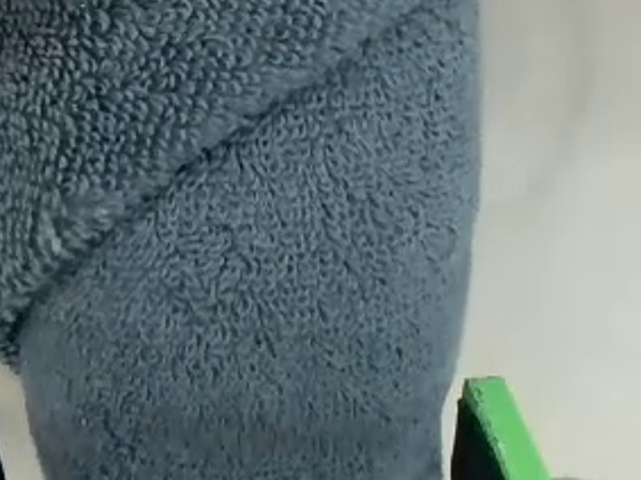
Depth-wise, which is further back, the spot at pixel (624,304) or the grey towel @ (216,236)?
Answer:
spot at pixel (624,304)
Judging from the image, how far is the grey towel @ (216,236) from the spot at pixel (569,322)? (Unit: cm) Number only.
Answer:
15.2
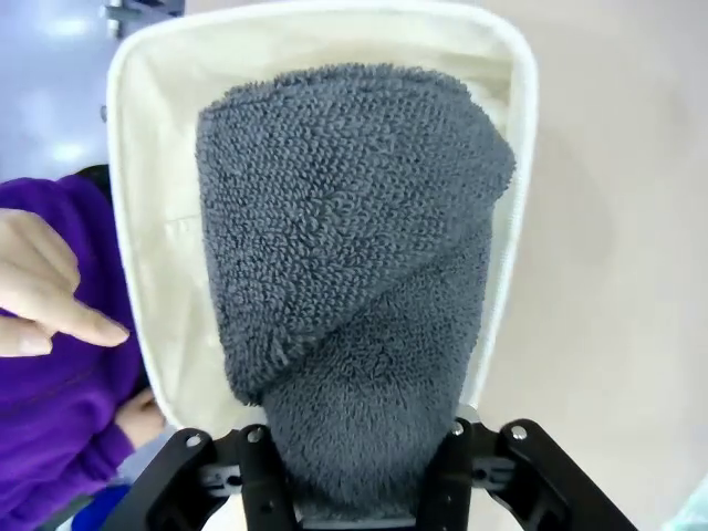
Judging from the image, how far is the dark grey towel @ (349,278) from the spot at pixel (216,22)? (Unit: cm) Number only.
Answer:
15.5
